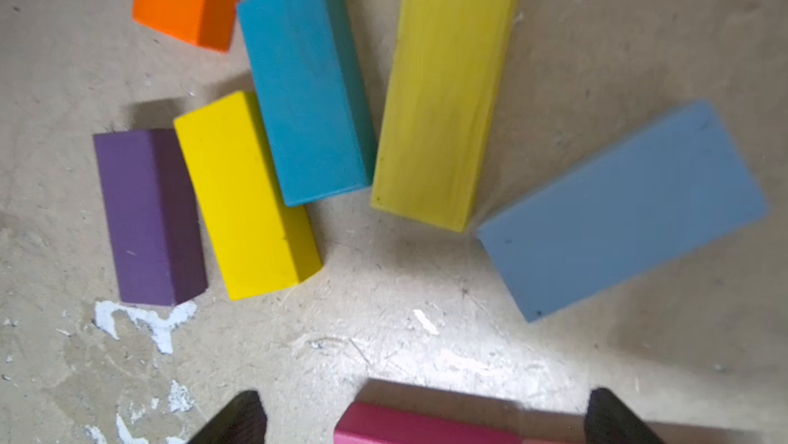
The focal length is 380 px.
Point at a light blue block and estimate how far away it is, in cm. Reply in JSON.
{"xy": [662, 193], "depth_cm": 8.9}
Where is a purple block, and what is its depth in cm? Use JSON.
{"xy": [150, 200], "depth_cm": 13.3}
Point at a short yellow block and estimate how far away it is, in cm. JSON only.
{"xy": [261, 232], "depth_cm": 12.2}
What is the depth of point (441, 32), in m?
0.098
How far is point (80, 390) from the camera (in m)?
0.184
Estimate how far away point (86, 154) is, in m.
0.160
